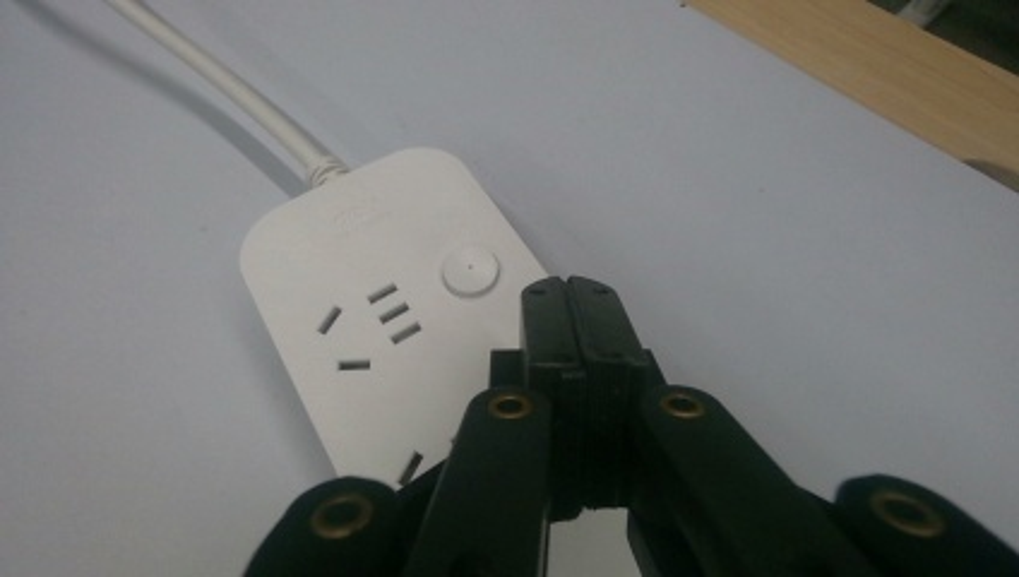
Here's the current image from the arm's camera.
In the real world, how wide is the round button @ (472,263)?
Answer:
1.4 cm, roughly.
